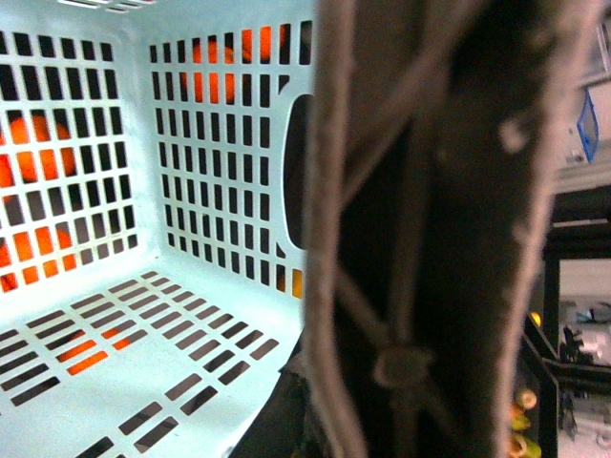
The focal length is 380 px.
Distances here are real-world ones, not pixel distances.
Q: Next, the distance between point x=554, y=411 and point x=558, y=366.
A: 1 centimeter
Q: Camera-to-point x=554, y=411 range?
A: 9 centimeters
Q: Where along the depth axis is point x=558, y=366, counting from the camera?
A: 9 centimeters
